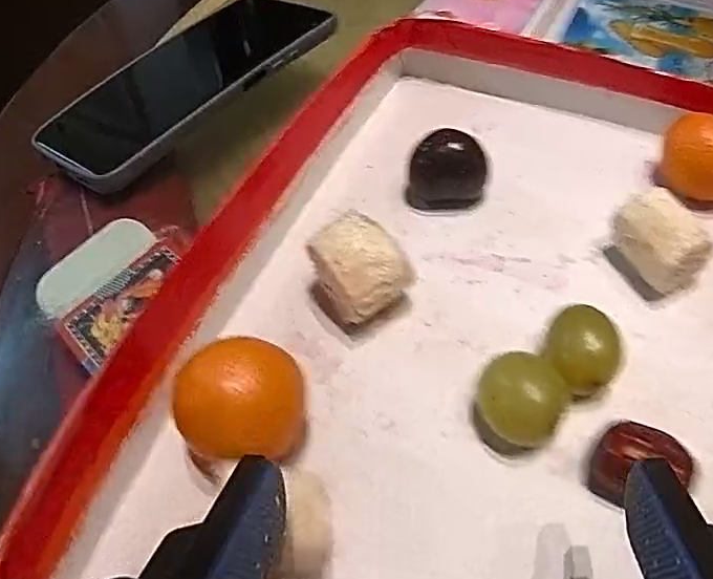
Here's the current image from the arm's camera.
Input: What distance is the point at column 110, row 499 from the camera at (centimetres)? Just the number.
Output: 16.8
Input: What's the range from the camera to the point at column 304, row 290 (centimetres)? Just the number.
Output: 21.5
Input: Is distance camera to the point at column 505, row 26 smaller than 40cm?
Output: yes
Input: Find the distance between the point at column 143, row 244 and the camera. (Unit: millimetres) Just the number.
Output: 251
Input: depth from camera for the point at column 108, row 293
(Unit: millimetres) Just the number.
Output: 236
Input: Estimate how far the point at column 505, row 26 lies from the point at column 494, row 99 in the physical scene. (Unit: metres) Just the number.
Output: 0.085
